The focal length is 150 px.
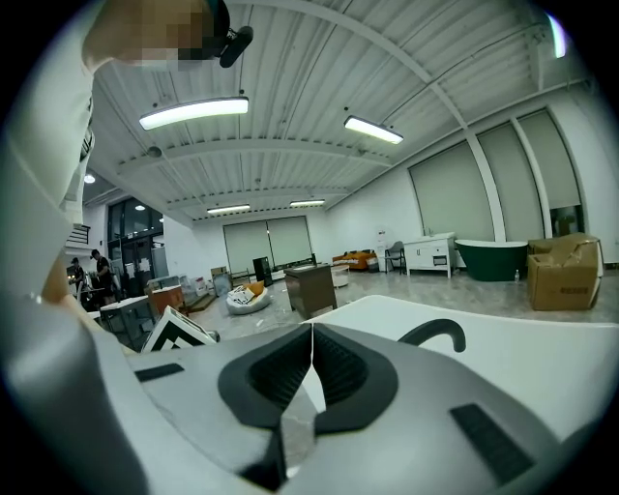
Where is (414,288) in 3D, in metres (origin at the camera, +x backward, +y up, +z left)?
(-2.257, -0.687, -1.827)

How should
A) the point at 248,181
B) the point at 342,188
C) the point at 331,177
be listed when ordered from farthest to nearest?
the point at 342,188, the point at 331,177, the point at 248,181

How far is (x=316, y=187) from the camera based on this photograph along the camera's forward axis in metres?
4.36

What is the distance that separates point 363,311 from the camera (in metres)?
0.93

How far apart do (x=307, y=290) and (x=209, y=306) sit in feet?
10.41

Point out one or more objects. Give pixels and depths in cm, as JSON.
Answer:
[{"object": "dark cabinet", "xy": [312, 285], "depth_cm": 182.5}]

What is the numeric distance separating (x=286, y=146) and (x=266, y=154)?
0.51 m

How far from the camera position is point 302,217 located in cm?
585.9

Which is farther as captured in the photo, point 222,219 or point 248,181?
point 222,219

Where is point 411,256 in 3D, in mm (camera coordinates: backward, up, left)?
(-2903, -148, -2224)

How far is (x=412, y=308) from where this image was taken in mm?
744

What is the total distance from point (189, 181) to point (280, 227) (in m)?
3.53

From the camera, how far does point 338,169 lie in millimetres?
3512

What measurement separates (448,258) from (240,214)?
6.16m

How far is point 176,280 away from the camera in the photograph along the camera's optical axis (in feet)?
11.49

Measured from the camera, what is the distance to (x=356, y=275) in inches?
165.35

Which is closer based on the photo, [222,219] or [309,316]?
[309,316]

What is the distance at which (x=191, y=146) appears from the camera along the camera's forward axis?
1.59 meters
